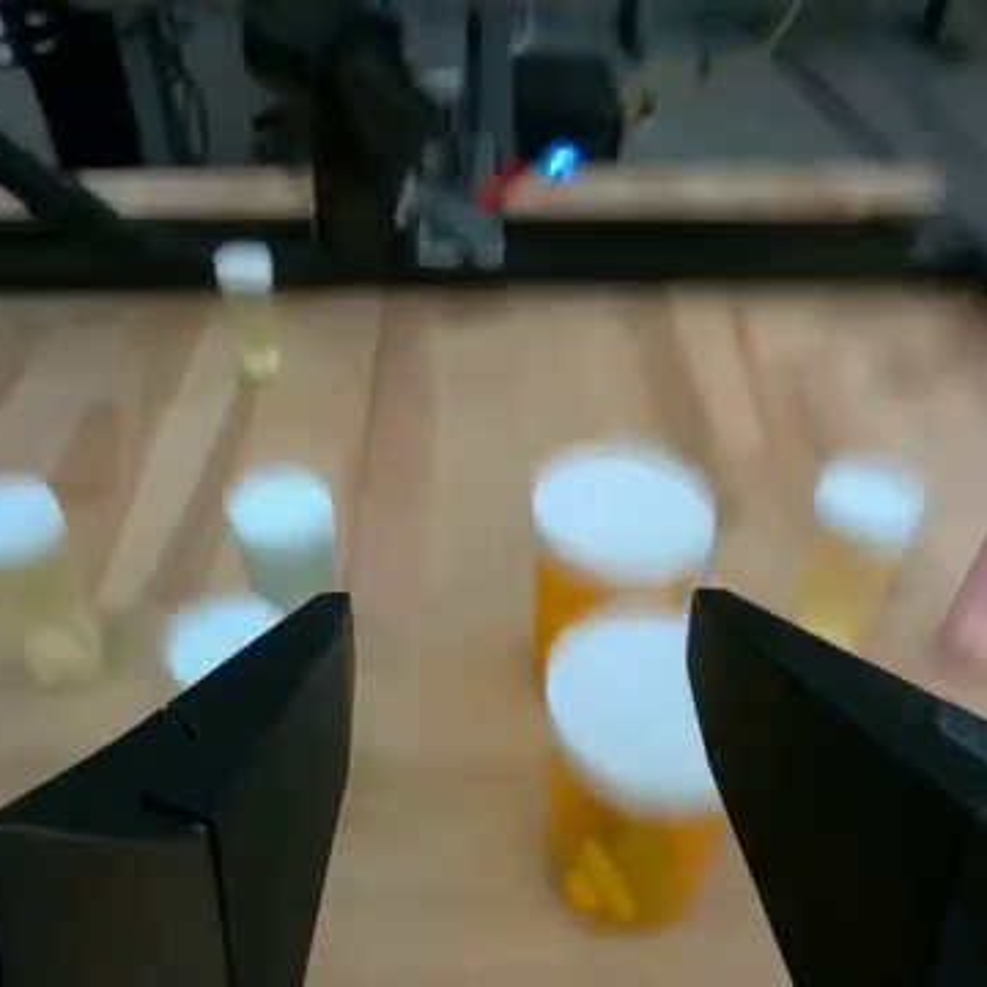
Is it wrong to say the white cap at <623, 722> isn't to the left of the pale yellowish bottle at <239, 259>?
No
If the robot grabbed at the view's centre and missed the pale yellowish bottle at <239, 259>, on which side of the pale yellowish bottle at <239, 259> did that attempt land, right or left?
Right
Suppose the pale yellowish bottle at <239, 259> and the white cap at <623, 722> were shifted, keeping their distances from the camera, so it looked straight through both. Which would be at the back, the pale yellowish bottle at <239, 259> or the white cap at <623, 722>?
The pale yellowish bottle
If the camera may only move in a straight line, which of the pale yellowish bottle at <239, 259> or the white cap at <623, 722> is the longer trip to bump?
The pale yellowish bottle
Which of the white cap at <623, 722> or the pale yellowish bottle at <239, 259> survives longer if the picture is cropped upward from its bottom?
The pale yellowish bottle
